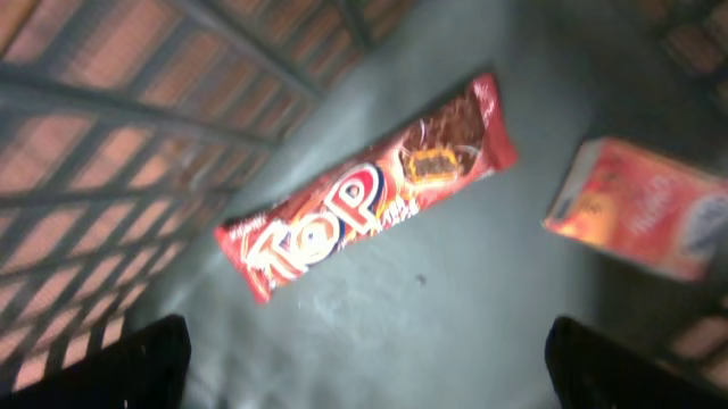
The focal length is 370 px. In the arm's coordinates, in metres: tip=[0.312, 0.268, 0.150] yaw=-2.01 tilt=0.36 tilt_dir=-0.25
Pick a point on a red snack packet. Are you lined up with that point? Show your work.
Red snack packet: pixel (453, 148)
Where the gripper would land: (380, 240)
Offset right in the image ≈ 0.039 m
Offset up in the image ≈ 0.055 m
Image right, in the arm's axes = (cos(yaw), sin(yaw)) = (cos(-2.01), sin(-2.01)) = (-0.425, -0.905)
Image up, in the arm's axes = (-sin(yaw), cos(yaw)) = (0.905, -0.425)
Move = offset right × image right + offset up × image up = 0.039 × (-0.425, -0.905) + 0.055 × (0.905, -0.425) = (0.033, -0.059) m
New position = tip + move = (0.312, 0.268) + (0.033, -0.059) = (0.345, 0.209) m
Length of the move = √(0.033² + (-0.059)²) = 0.068 m
Lined up (within 0.02 m)? 0.068 ≥ 0.02, so no
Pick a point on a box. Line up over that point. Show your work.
Box: pixel (640, 206)
Where the gripper would land: (380, 240)
Offset right in the image ≈ 0.128 m
Offset up in the image ≈ 0.026 m
Image right, in the arm's axes = (cos(yaw), sin(yaw)) = (cos(-2.01), sin(-2.01)) = (-0.425, -0.905)
Image up, in the arm's axes = (-sin(yaw), cos(yaw)) = (0.905, -0.425)
Move = offset right × image right + offset up × image up = 0.128 × (-0.425, -0.905) + 0.026 × (0.905, -0.425) = (-0.031, -0.127) m
New position = tip + move = (0.312, 0.268) + (-0.031, -0.127) = (0.281, 0.141) m
Length of the move = √((-0.031)² + (-0.127)²) = 0.131 m
Lined up before moving (within 0.02 m)? 0.131 ≥ 0.02, so no
